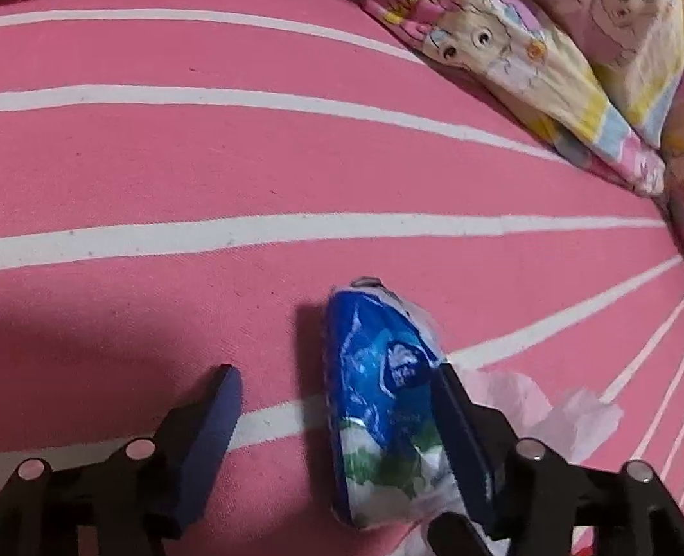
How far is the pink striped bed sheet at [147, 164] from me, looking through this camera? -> about 0.127 meters
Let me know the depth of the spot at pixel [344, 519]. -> about 0.099 meters
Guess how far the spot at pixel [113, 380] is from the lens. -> about 0.098 meters
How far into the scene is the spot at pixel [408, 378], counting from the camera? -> about 0.118 meters
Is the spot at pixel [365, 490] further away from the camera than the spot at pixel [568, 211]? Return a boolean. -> false
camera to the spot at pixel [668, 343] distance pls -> about 0.344 meters
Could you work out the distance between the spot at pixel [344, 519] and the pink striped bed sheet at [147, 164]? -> about 0.135 meters
